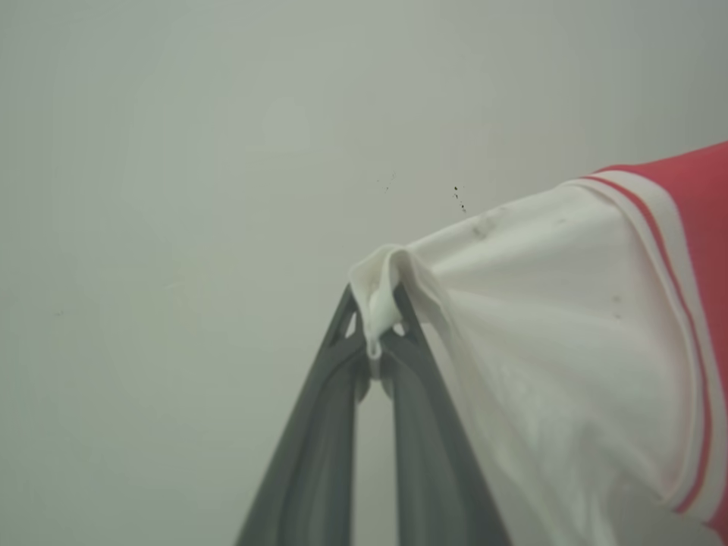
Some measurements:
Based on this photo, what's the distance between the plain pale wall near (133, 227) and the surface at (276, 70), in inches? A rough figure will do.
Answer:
10 in
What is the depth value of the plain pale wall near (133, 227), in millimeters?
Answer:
465 mm
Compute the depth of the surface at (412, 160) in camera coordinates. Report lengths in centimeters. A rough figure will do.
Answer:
47 cm
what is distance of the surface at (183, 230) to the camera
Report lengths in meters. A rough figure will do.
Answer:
0.46 m
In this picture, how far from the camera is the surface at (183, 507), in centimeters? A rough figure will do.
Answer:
46 cm
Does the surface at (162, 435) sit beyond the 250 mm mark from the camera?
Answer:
yep
